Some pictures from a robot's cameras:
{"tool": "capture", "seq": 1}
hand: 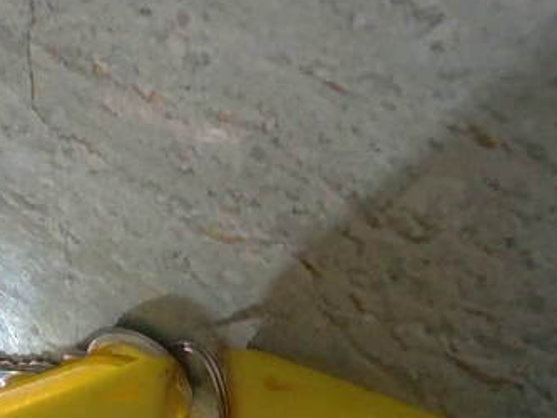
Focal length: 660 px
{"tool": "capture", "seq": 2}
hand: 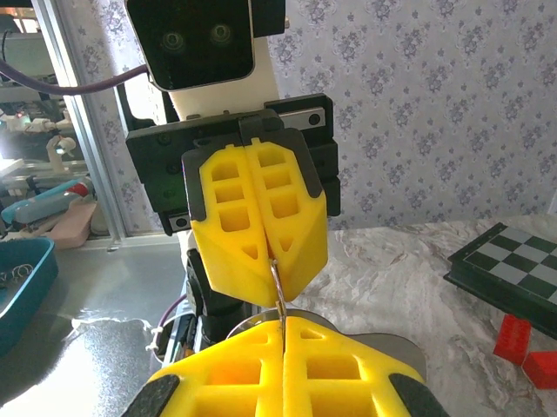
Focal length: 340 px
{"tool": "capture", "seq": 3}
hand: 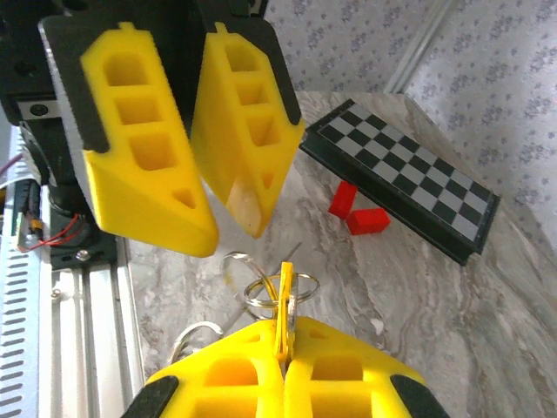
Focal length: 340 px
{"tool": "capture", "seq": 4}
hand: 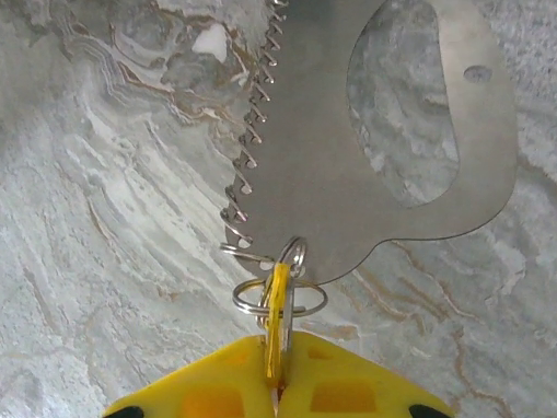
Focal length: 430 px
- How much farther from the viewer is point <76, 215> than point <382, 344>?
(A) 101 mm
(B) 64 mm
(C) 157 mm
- B
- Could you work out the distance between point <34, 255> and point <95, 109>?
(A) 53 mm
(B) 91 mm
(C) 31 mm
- B
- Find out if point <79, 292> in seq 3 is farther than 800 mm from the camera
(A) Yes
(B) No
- B
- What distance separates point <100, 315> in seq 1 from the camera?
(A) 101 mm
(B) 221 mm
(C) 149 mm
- A
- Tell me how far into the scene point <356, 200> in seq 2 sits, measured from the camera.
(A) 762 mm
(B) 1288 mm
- A
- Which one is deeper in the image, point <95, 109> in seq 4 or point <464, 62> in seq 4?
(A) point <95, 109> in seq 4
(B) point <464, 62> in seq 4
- A
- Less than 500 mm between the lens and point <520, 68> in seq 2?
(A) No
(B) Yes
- A
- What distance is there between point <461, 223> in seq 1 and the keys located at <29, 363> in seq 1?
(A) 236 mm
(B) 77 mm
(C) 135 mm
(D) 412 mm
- B
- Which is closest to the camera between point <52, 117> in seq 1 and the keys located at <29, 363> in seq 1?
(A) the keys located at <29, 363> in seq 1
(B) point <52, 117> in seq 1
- B
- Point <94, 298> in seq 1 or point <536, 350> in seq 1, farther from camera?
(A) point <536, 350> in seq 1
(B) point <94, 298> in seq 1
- B
